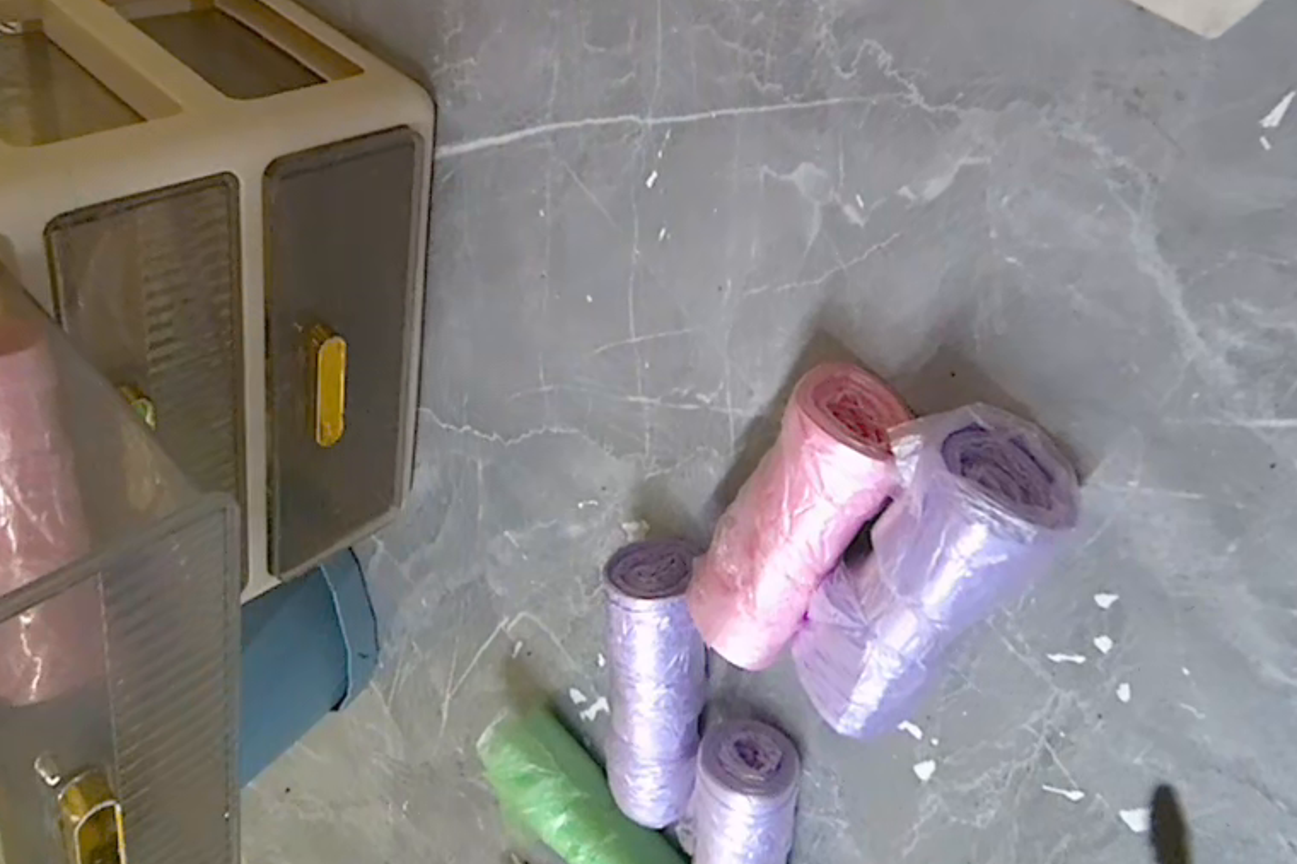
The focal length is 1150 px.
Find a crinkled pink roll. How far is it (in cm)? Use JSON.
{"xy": [820, 487], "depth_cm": 32.4}
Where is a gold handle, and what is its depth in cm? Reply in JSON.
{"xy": [318, 338], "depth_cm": 44.6}
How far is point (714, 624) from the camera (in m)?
0.367
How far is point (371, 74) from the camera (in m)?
0.443
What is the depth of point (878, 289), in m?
0.333
